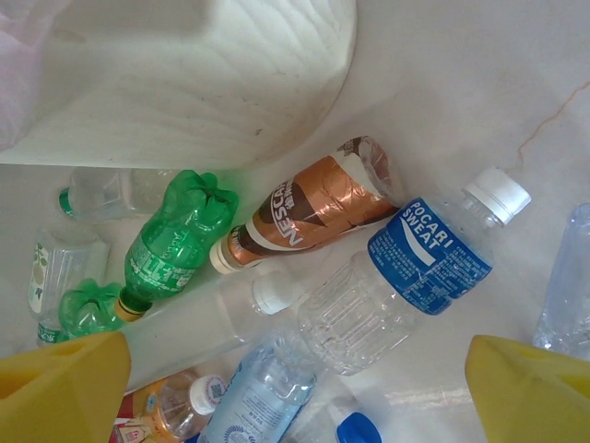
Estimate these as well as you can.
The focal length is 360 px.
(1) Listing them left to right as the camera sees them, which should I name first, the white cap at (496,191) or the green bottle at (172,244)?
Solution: the green bottle
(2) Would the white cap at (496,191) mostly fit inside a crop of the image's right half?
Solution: yes
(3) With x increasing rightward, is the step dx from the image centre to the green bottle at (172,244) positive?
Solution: no
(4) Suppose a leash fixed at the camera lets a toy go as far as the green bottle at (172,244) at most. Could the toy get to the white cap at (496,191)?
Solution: yes
